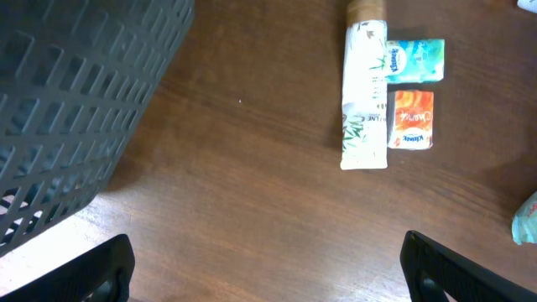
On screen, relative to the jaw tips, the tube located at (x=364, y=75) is higher.
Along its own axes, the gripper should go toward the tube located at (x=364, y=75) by 0.12 meters to the right and 0.01 meters up.
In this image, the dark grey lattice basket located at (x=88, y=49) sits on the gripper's left.
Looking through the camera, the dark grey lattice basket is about 0.20 meters away.
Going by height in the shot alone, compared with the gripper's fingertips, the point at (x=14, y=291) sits lower.
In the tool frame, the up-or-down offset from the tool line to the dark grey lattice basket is 0.05 meters up.
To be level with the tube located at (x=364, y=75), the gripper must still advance 0.27 meters.
